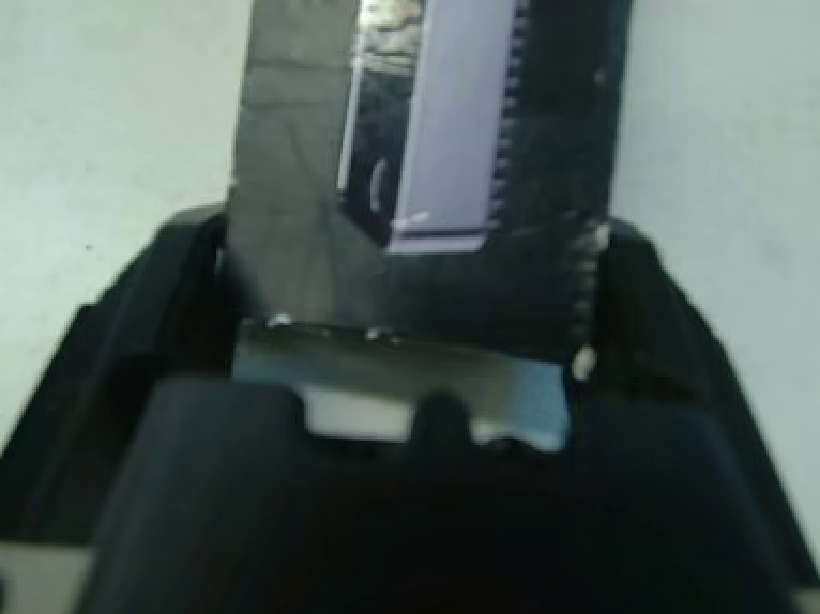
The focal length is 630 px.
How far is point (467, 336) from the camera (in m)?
0.09
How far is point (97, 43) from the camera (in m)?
0.12
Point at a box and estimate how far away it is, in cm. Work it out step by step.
Pixel: (435, 82)
Edge pixels: (253, 22), (624, 63)
Size in the image = sqrt((624 - 253)^2 + (63 - 22)^2) = 373 px
Physical size ≈ 5.6 cm
Distance = focal length * physical size / size in the image = 630 * 5.6 / 373 = 9.5 cm
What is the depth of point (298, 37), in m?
0.10
